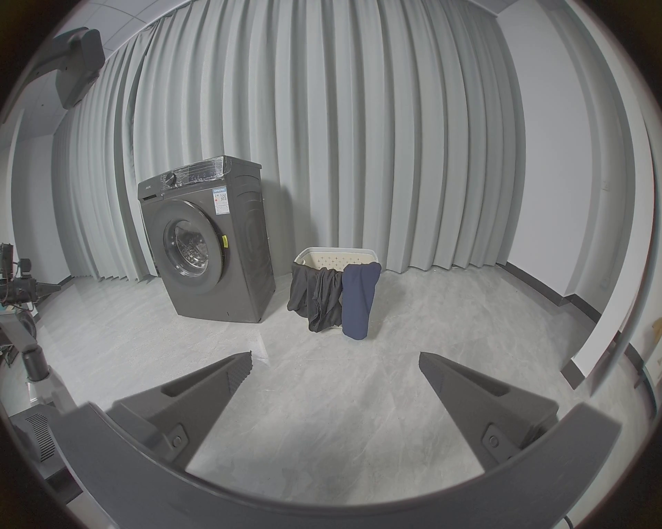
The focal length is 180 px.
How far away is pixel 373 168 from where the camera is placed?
44.09 inches

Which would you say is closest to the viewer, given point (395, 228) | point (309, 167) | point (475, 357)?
point (475, 357)

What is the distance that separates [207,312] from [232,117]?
1.265 metres

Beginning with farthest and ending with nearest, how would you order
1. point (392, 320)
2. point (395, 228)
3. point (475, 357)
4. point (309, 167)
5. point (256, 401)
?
point (395, 228)
point (309, 167)
point (392, 320)
point (475, 357)
point (256, 401)

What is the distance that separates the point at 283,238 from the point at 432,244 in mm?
1169

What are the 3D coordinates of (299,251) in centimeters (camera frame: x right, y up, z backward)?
(-23.5, 9.8, -131.6)

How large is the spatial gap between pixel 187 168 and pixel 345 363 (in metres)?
1.074

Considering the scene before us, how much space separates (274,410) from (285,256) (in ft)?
3.521

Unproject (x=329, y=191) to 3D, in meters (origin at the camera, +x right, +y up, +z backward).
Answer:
(-0.012, 0.483, -1.137)

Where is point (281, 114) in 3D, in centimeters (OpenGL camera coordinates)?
(-33.4, 99.3, -95.2)

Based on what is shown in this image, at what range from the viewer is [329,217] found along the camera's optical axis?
1.207 m

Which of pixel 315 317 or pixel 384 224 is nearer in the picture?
pixel 315 317

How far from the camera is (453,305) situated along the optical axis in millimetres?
999

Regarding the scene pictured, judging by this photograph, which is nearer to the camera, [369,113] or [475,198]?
[369,113]

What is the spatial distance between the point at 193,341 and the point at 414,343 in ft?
3.704

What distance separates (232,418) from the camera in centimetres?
45.4

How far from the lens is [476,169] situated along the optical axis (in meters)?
1.083

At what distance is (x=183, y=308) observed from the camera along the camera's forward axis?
880 mm

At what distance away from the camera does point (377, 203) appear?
3.921ft

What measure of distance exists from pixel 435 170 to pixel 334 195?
0.762 m

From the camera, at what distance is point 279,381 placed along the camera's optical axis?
61.5cm

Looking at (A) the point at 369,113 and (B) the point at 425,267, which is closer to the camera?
(A) the point at 369,113

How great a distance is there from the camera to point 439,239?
137.2cm
